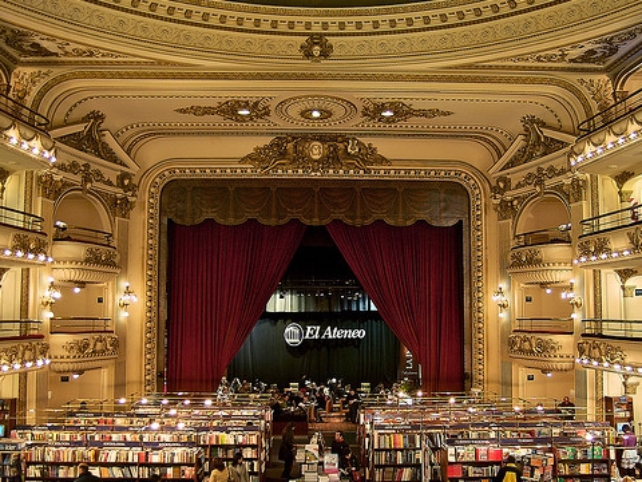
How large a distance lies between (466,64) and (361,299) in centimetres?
1094

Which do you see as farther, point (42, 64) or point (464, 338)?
point (464, 338)

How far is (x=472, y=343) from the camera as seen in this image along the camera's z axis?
56.4 feet

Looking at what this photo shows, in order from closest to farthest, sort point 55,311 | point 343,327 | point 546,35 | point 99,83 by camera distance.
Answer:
point 546,35 < point 99,83 < point 55,311 < point 343,327

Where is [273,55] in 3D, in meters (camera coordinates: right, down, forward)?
(-0.86, -3.39, 11.96)

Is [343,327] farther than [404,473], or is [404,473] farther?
[343,327]

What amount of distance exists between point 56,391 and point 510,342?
36.5ft

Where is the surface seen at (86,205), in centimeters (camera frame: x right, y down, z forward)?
(-578, -87, 1632)

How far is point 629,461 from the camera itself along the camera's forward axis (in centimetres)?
1064

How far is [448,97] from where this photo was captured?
44.4ft

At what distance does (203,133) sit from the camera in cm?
1645

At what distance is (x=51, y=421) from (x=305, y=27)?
905 cm

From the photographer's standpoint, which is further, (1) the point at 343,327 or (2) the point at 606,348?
(1) the point at 343,327

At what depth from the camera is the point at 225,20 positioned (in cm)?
1156

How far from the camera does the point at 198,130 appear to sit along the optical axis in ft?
53.3

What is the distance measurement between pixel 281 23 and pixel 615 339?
8.09 metres

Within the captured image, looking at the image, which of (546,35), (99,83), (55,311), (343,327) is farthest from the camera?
(343,327)

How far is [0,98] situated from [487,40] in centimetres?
892

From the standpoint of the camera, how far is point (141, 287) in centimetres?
1684

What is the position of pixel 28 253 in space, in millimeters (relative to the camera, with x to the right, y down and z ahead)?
(-5221, 227, 11875)

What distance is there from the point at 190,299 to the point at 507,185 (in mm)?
8876

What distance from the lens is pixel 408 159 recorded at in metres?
17.4

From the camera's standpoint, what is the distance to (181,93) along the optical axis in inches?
532
